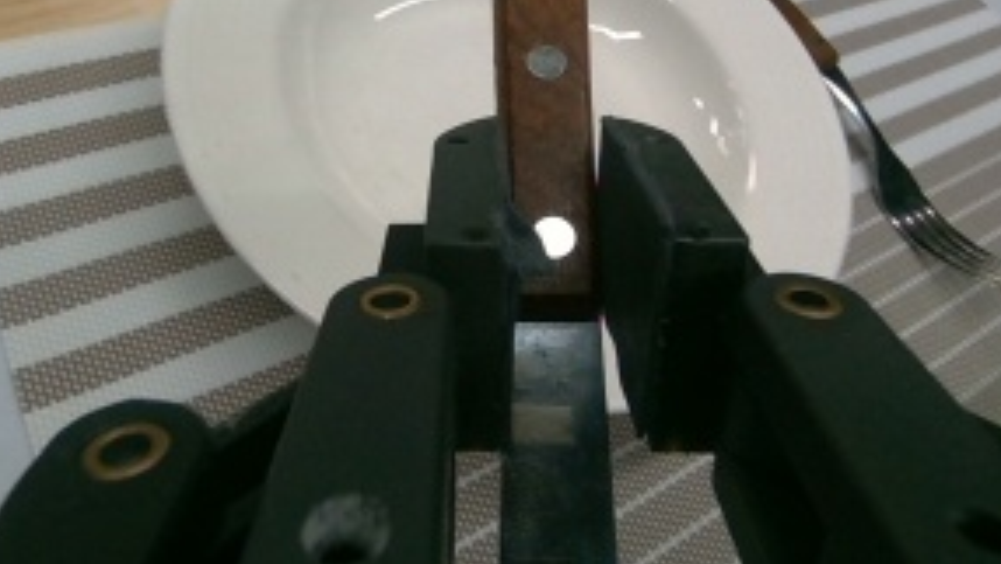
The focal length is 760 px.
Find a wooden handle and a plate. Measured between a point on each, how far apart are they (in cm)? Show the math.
Wooden handle: at (540, 50), depth ~ 9.9 cm
Plate: at (330, 12), depth ~ 24.7 cm
Gap in the image plane ~ 6.6 cm
Depth gap = 24.7 - 9.9 = 14.8 cm
Distance = sqrt(gap in the image plane**2 + depth gap**2) = sqrt(6.6**2 + 14.8**2) = 16.2 cm
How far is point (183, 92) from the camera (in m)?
0.198
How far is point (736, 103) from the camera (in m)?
0.261
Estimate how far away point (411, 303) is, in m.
0.073
